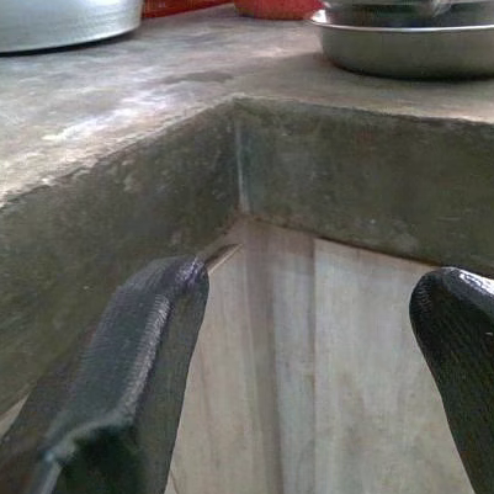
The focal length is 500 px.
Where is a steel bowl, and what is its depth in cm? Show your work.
Location: (403, 43)
Edges: (448, 11), (450, 77)
Apparent span = sqrt((450 - 448)**2 + (77 - 11)**2) = 66 px
Actual span ~ 3.5 cm
Depth = focal length * actual span / apparent span = 500 * 3.5 / 66 = 26.5 cm
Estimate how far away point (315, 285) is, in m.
0.336
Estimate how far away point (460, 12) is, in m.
0.263
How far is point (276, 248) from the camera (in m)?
0.328
